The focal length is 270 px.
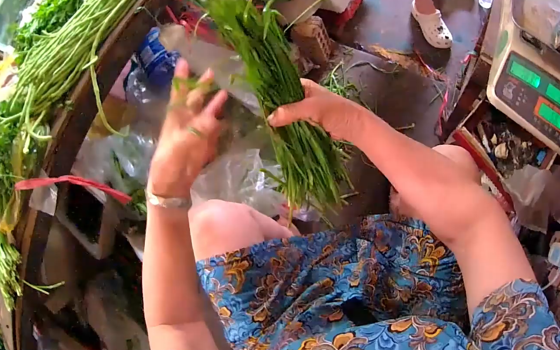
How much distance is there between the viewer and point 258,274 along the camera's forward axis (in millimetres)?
454

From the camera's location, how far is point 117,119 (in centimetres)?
101.9

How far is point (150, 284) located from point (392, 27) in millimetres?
1182

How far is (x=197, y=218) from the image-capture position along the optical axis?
45.9cm

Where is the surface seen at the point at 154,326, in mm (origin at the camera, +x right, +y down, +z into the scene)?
(-167, 207, 288)

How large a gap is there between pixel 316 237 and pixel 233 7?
1.759ft

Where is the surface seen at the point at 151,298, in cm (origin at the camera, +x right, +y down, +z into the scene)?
(-16.8, 16.6, 29.7)

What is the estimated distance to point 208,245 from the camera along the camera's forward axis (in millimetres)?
439

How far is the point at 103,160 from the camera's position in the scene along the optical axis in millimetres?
856

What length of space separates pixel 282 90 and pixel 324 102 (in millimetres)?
52

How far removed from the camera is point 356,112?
1.012ft

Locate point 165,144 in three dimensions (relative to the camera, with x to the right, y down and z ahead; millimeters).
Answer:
(-134, -33, 290)

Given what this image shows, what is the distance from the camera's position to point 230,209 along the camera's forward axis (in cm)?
48.2

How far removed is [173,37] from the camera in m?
0.485

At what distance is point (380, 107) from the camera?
803mm
